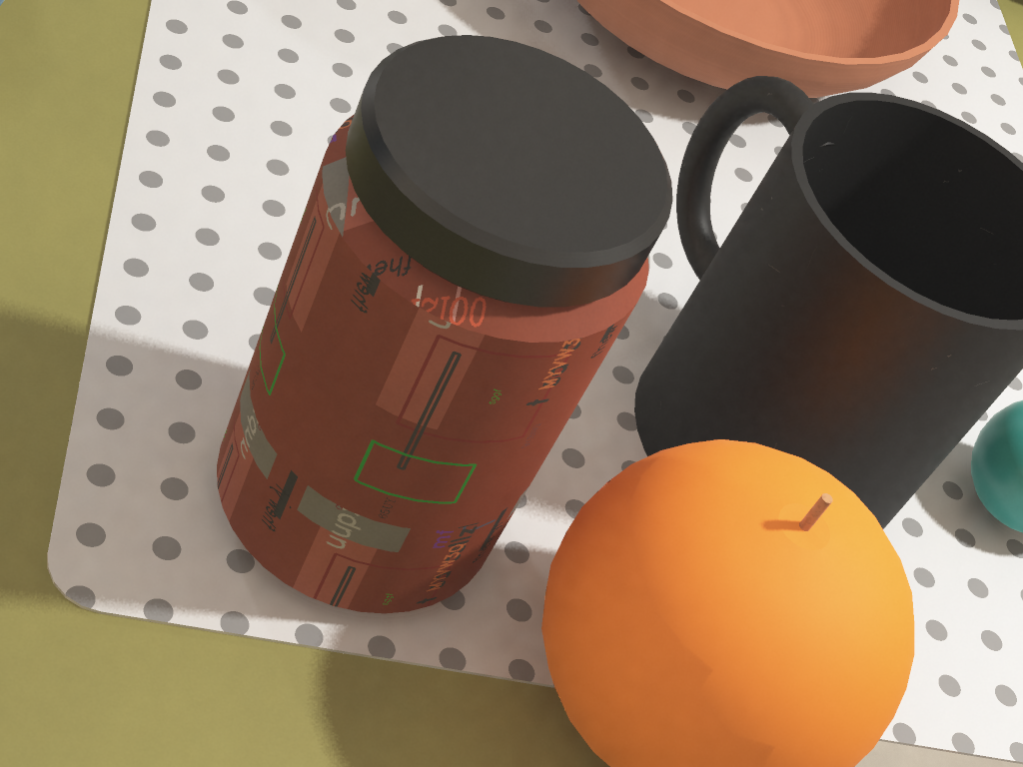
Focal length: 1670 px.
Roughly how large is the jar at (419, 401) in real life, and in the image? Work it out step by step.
True size ≈ 13.3 cm
Edge pixels: (346, 608), (544, 52)
Apparent size = sqrt((544 - 346)^2 + (608 - 52)^2) = 590 px
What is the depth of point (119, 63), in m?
0.486
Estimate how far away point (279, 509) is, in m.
0.368
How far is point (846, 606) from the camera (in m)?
0.343
